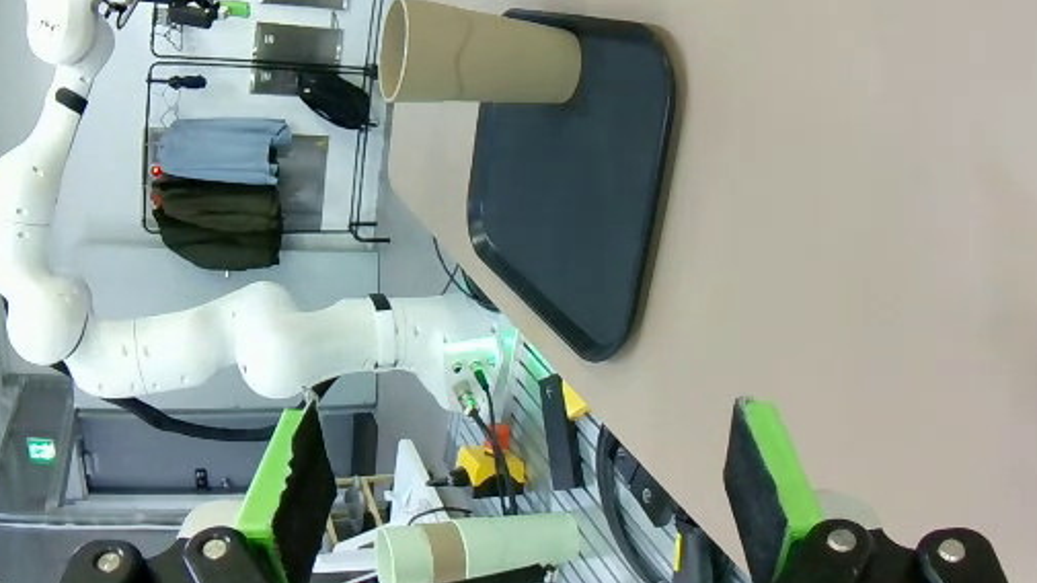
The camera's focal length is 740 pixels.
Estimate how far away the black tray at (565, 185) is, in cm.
63.5
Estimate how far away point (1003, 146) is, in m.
0.277
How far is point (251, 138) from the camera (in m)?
4.123
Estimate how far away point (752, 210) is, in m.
0.432
